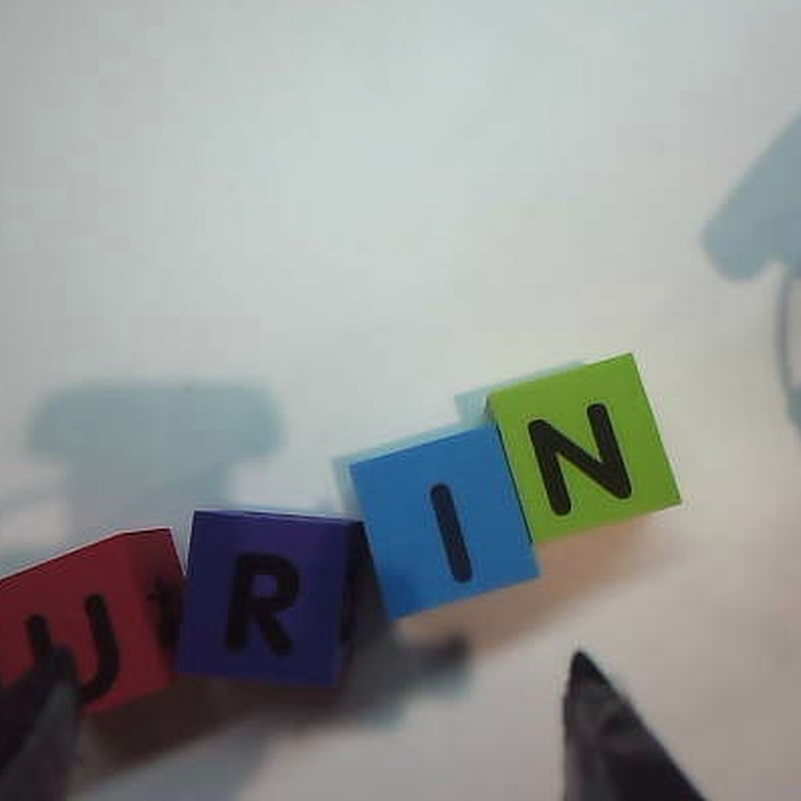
Q1. Which of the purple block at (271, 578) or the red block at (103, 600) could be slid left, as the camera sees it, without getting any closer to the other?
a) the purple block
b) the red block
A1. b)

Q2. After rotating the frame by 180°, which direction from the red block at (103, 600), right or left, would you look to find the purple block at (271, 578)?
a) right
b) left
A2. b)

